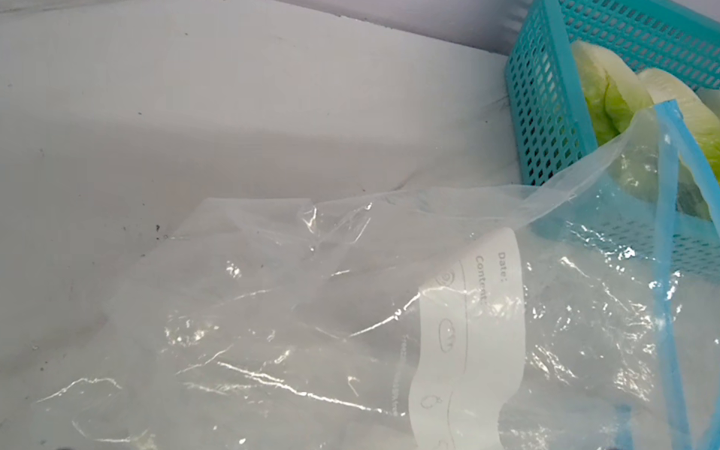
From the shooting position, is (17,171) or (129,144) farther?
(129,144)

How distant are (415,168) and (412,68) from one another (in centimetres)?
10.9

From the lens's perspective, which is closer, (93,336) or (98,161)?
(93,336)

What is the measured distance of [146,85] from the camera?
35.4 cm

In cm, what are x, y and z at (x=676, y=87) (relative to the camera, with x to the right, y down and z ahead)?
(30.6, -12.6, 49.0)

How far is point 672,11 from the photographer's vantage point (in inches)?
19.56

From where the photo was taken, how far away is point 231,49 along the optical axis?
0.398 meters

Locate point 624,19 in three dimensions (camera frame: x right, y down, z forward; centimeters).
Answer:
(26.5, -19.4, 50.2)

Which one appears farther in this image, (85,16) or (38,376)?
(85,16)

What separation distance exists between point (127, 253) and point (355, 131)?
19.4 centimetres

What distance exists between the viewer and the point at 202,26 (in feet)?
1.300

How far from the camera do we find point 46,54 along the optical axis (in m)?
0.334

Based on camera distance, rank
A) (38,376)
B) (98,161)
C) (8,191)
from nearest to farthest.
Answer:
(38,376)
(8,191)
(98,161)

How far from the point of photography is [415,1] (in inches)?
19.32

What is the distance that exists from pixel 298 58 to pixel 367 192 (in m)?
0.128

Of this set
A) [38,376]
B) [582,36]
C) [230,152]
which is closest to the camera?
[38,376]

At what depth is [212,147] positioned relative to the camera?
35.2 centimetres

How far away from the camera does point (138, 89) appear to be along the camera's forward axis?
0.349m

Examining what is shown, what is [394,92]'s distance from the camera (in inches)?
17.57

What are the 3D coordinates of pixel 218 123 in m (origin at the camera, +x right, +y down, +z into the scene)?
(-0.104, -0.070, 0.362)

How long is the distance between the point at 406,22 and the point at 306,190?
241 millimetres

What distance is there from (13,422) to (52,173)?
13.3 centimetres

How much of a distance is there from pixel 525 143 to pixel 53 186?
14.71 inches
